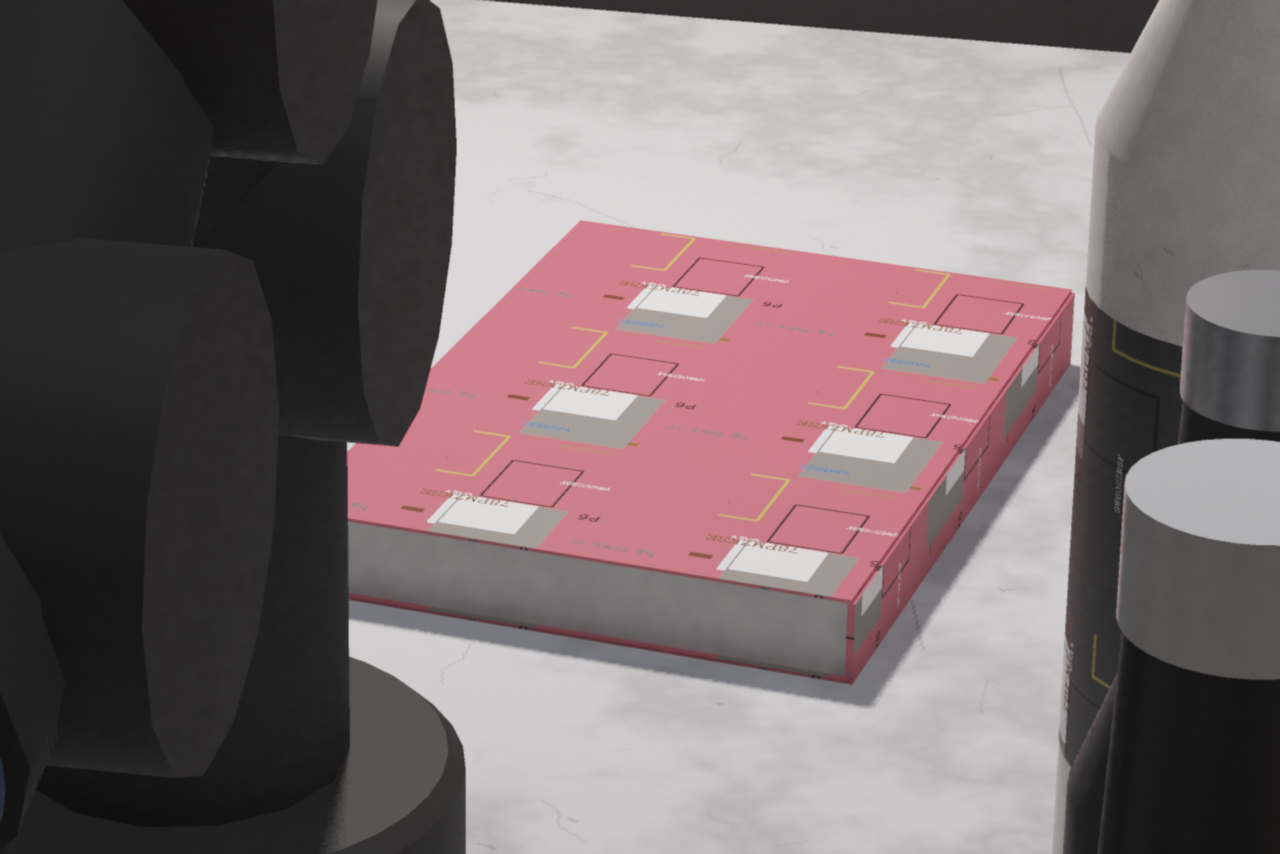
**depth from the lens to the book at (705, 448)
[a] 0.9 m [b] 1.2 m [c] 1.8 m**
[b]

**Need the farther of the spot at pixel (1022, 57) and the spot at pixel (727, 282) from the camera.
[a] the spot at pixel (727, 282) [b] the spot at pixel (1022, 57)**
[b]

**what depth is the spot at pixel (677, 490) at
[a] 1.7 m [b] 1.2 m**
[b]

